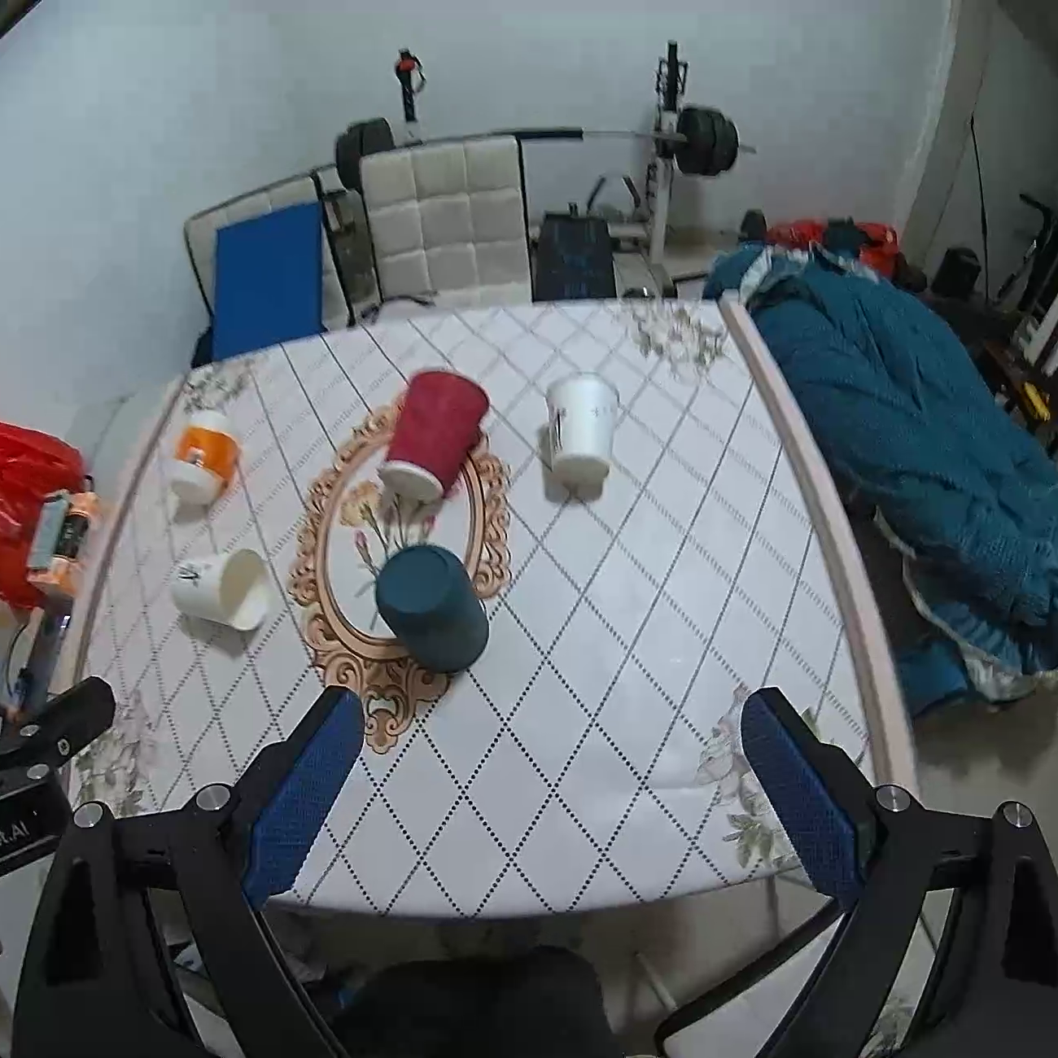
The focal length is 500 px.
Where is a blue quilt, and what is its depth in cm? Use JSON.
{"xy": [950, 490], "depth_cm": 82.6}
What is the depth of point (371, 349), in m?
0.58
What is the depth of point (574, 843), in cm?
31.7
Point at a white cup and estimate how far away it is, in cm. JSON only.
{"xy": [583, 402], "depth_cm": 43.2}
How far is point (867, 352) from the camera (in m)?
1.15
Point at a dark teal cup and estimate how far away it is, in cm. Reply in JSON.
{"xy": [425, 596], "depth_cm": 30.0}
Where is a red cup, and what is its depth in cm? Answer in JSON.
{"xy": [434, 439], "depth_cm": 41.7}
